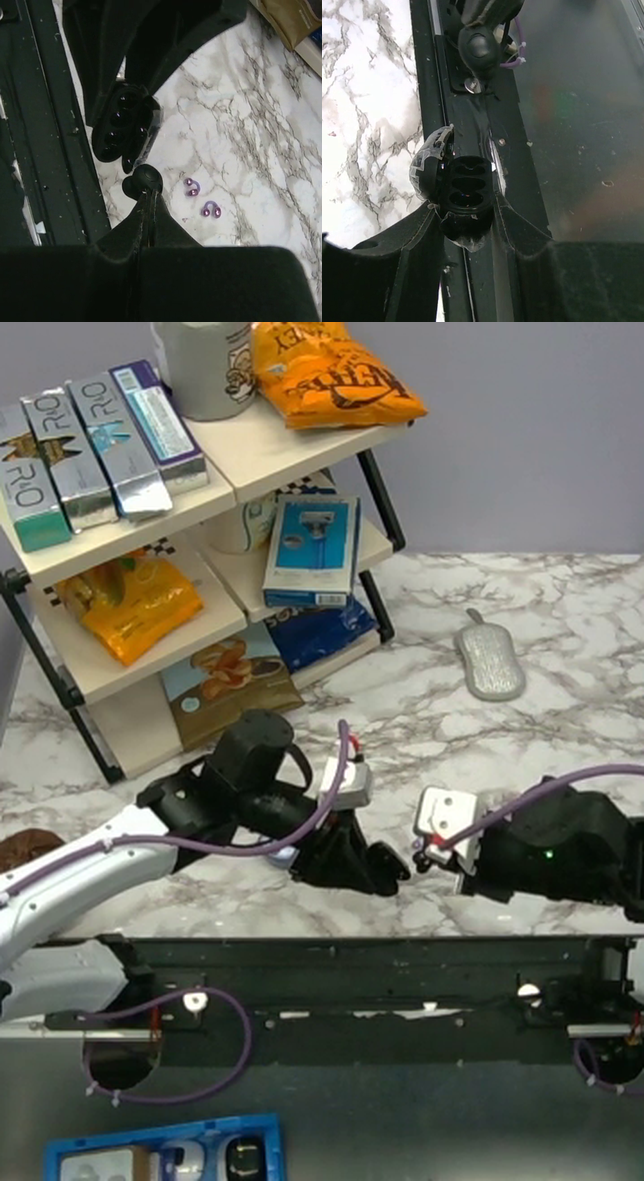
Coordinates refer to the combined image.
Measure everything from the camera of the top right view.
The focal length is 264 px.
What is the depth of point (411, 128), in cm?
34.7
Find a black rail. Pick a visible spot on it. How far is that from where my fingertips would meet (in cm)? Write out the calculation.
Where the fingertips would meet: at (468, 197), depth ≈ 14.9 cm
Black rail: at (434, 88), depth ≈ 39.2 cm
Forward = object depth − fingertip depth = 39.2 − 14.9 = 24.3 cm
Right of the fingertips ≈ -6.1 cm
Down from the fingertips ≈ -13.2 cm
Total distance = √(forward² + right² + down²) = √(24.3² + (-6.1)² + (-13.2)²) = 28.3 cm
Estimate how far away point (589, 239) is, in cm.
38.2
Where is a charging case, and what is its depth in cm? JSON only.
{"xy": [465, 184], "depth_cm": 13.0}
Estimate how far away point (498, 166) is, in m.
0.370
